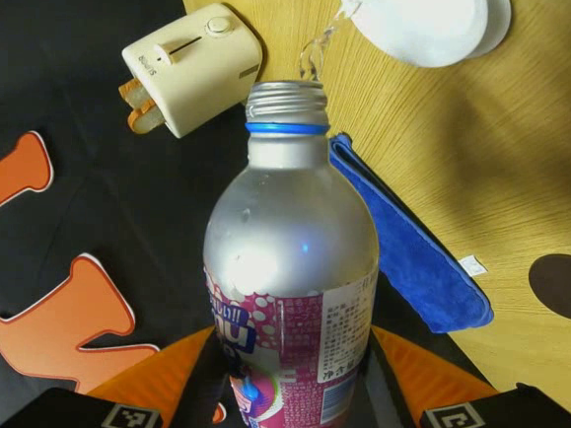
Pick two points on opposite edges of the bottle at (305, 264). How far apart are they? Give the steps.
Actual size ≈ 5.6 cm
Opposite edges: (203, 264), (378, 264)
Size in the image = 378 − 203 = 175 px
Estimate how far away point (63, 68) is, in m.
0.39
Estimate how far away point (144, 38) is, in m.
0.32
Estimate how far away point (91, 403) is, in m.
0.06
